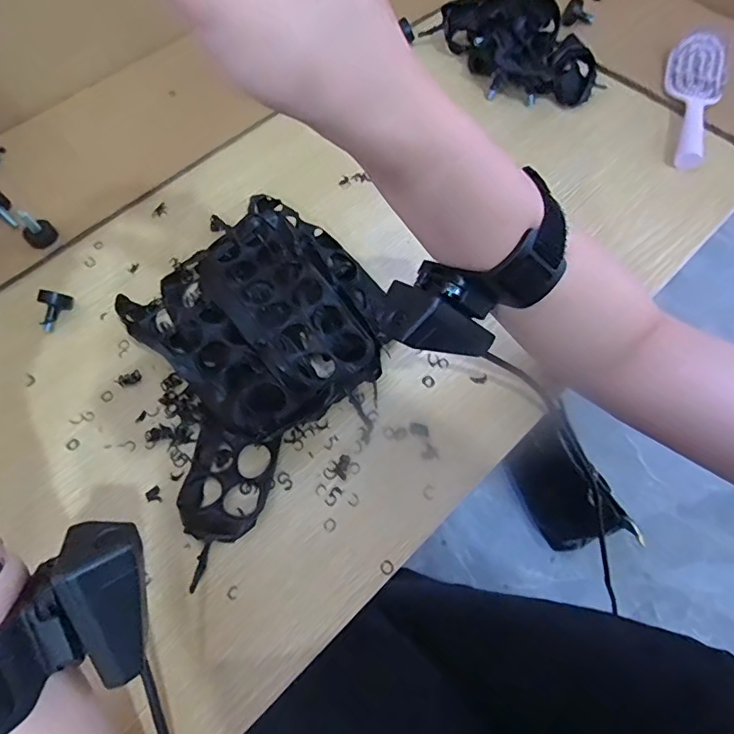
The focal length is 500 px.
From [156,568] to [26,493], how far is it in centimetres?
11.0

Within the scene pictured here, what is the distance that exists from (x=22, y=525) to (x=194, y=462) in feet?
0.383

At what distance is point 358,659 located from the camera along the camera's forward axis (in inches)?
17.16

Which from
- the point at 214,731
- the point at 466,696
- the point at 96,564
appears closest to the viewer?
the point at 96,564

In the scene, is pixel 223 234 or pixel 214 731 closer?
pixel 214 731

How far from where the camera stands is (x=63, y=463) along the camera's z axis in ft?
1.195

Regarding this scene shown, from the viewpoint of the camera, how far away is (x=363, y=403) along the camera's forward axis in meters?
0.378

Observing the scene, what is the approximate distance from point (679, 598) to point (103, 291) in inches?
44.49

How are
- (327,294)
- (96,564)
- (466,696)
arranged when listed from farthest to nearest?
1. (466,696)
2. (327,294)
3. (96,564)

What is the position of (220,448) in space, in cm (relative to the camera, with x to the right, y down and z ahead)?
(-10.6, 5.9, 36.3)

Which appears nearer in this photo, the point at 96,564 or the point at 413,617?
the point at 96,564

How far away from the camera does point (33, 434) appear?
14.74 inches

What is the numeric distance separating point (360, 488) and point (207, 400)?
124mm

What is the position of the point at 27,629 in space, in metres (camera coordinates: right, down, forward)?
(-0.133, 0.103, 0.197)

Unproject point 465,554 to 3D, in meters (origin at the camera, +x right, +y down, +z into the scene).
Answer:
(0.200, 0.382, 1.022)

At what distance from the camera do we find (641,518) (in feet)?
3.376

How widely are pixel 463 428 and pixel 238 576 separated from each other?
7.30 inches

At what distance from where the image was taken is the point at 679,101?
1.657 feet

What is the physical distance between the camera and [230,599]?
324 mm

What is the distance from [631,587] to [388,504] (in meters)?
0.913

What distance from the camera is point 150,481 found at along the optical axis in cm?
35.6

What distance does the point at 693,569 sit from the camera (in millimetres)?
1017

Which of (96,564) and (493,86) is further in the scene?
(493,86)
